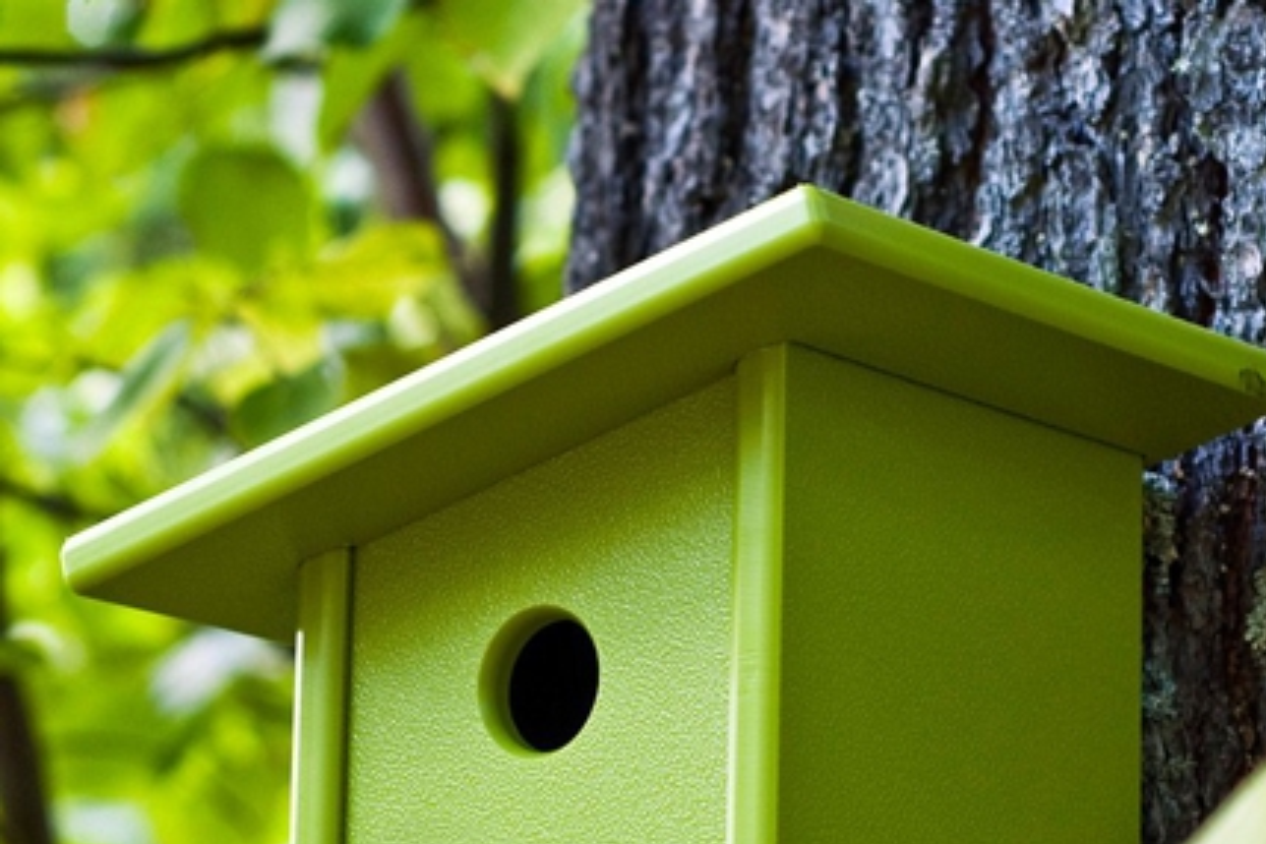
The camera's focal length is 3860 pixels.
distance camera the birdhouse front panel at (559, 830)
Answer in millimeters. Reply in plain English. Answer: The z-distance from the camera to the birdhouse front panel at (559, 830) is 925 mm.
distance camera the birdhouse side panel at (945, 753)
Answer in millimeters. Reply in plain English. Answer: The z-distance from the camera to the birdhouse side panel at (945, 753) is 895 mm.
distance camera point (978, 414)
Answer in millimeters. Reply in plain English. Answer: The z-distance from the camera to point (978, 414) is 922 mm.
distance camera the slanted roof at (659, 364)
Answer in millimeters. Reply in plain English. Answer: The z-distance from the camera to the slanted roof at (659, 364) is 895 mm.
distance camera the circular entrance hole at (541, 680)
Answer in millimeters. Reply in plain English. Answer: The z-distance from the camera to the circular entrance hole at (541, 680) is 1007 mm.
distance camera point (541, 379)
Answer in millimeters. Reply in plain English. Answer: The z-distance from the camera to point (541, 379) is 898 mm.
